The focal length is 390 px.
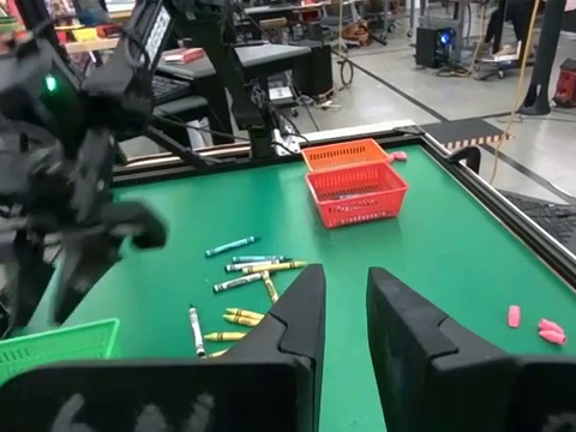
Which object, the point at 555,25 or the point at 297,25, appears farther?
the point at 297,25

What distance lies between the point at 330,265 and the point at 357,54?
5134 mm

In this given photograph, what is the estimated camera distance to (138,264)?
621 millimetres

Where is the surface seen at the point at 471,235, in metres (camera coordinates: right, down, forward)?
(0.279, 0.030, 0.575)

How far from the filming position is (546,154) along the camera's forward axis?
259.2 cm

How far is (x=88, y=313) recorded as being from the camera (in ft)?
1.76

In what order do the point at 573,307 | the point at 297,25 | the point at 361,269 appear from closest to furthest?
the point at 573,307 → the point at 361,269 → the point at 297,25

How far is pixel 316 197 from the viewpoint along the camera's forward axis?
64.8 cm

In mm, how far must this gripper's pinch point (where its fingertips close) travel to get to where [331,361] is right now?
342

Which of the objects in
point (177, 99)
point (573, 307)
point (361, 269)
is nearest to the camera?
point (573, 307)

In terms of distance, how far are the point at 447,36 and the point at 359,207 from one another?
14.497 ft

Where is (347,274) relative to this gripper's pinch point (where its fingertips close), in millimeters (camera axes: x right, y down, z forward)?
(66, 64, 430)

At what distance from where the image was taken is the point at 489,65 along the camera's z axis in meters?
4.23

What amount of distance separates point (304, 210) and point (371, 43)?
5.44m

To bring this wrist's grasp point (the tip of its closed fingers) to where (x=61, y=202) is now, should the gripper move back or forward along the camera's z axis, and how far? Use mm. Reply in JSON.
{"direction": "forward", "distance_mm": 239}

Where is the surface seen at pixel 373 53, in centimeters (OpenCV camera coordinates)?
(116.5, -219.9, 514.9)

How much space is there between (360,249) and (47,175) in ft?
1.34

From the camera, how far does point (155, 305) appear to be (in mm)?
534

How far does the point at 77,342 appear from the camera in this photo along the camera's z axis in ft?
1.43

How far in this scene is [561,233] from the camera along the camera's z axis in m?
0.98

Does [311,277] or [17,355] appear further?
[17,355]

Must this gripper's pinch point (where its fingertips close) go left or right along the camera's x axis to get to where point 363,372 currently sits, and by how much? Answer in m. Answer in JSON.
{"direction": "right", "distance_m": 0.062}

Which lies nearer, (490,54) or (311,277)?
(311,277)

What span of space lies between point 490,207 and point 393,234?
0.18 metres

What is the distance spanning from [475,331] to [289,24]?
4366 millimetres

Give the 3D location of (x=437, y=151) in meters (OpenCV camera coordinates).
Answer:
(0.324, -0.139, 0.819)

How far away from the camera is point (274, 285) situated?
0.54 metres
